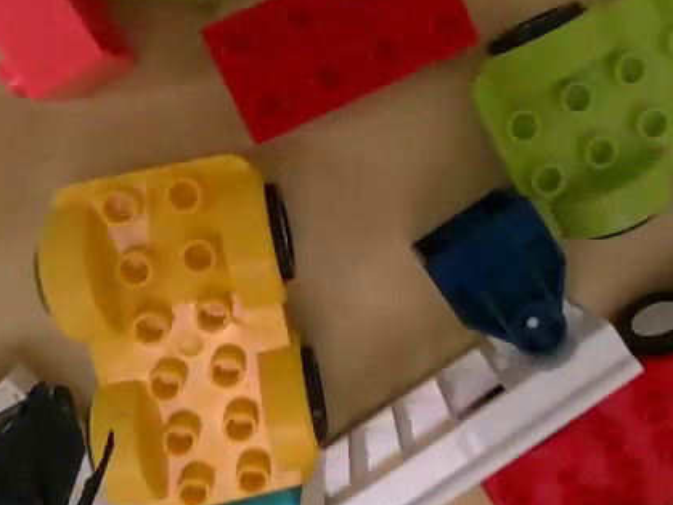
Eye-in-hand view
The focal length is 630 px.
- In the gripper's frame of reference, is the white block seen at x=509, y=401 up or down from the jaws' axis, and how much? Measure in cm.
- 4.9 centimeters down
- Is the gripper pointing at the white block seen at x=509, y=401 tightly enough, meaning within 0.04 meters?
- No
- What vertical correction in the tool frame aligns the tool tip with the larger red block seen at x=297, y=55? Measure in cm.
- 3.3 centimeters up
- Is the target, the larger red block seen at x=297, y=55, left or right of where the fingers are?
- Left
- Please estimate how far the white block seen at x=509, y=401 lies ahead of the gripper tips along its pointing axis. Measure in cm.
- Approximately 5.4 centimeters
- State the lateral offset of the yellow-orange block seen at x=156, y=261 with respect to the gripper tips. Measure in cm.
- 5.9 centimeters to the left
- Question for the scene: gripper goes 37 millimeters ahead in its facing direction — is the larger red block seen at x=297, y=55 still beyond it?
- Yes
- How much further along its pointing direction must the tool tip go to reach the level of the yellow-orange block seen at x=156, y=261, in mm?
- Approximately 71 millimeters
